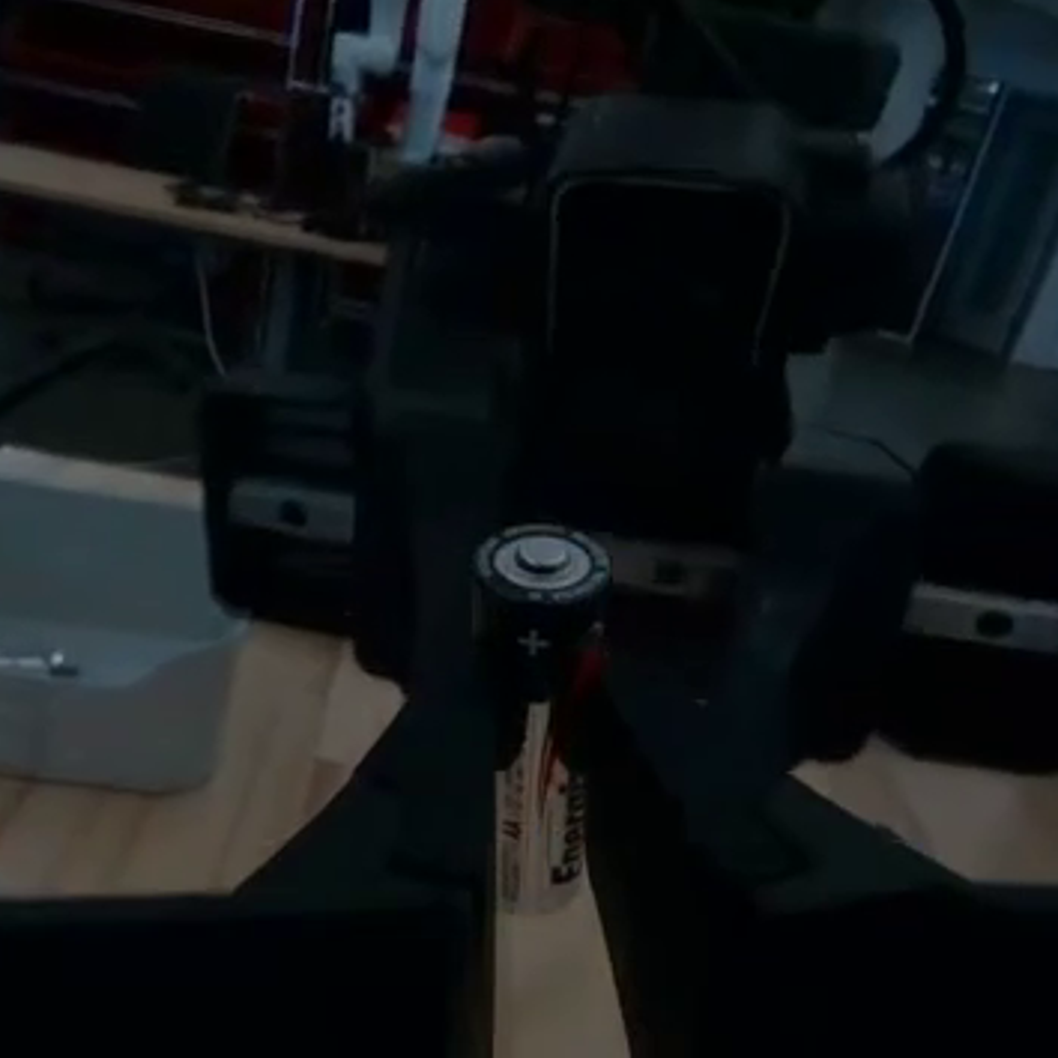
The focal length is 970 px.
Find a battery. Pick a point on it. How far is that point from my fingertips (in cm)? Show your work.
Where the fingertips would meet: at (541, 698), depth ≈ 11.0 cm
Battery: at (542, 566), depth ≈ 10.3 cm
Forward = object depth − fingertip depth = 10.3 − 11.0 = -0.7 cm
Right of the fingertips ≈ -0.1 cm
Down from the fingertips ≈ -1.5 cm
Total distance = √(forward² + right² + down²) = √((-0.7)² + (-0.1)² + (-1.5)²) = 1.7 cm
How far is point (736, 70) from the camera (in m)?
0.215
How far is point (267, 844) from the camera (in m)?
0.410
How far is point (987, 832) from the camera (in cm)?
52.2
